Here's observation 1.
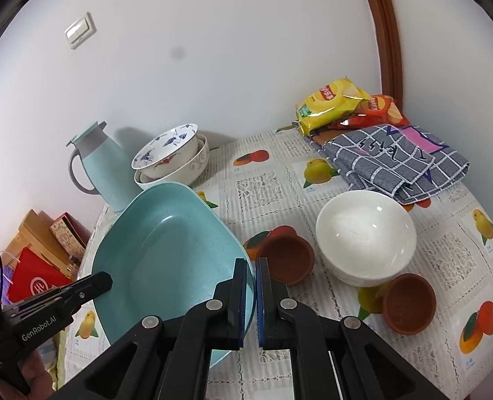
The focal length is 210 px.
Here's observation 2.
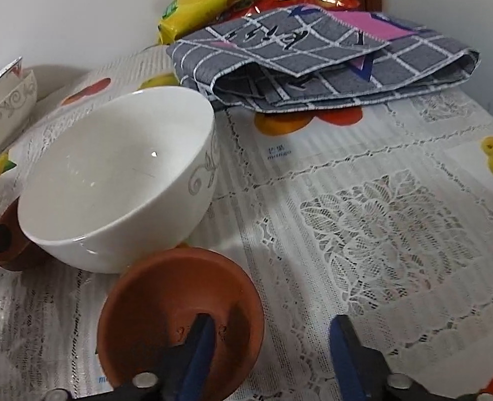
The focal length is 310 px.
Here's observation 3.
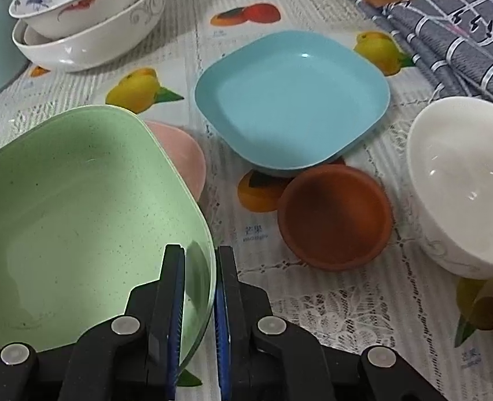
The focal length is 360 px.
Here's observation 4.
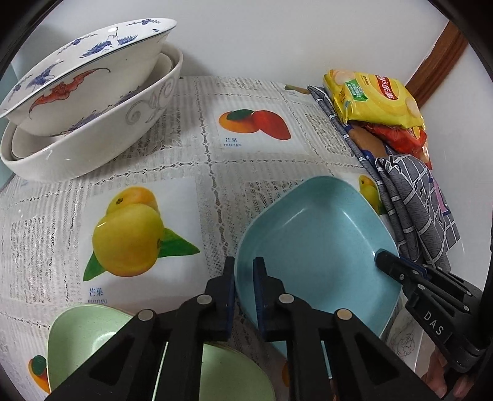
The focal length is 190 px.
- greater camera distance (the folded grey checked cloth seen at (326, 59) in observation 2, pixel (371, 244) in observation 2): the folded grey checked cloth seen at (326, 59) in observation 2
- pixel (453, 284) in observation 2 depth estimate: 0.119m
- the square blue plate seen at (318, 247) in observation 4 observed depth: 0.148m
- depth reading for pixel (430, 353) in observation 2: 0.102m
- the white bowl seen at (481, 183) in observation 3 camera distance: 0.231m
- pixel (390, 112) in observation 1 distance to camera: 0.351m
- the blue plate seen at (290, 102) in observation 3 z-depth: 0.291m
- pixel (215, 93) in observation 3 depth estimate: 0.298m
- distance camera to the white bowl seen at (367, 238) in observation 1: 0.238m
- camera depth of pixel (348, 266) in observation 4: 0.149m
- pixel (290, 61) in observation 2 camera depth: 0.233m
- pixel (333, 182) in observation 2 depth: 0.181m
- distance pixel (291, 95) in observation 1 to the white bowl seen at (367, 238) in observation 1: 0.433m
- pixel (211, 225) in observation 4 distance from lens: 0.134m
